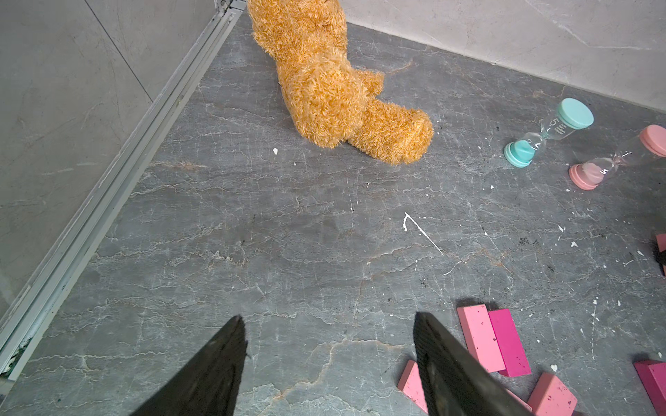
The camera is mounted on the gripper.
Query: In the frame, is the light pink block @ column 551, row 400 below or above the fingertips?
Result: Below
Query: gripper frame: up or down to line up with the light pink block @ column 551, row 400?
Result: down
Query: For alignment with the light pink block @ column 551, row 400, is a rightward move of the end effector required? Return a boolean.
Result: True
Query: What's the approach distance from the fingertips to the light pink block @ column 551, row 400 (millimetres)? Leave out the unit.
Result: 62
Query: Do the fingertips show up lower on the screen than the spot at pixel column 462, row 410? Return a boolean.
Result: False
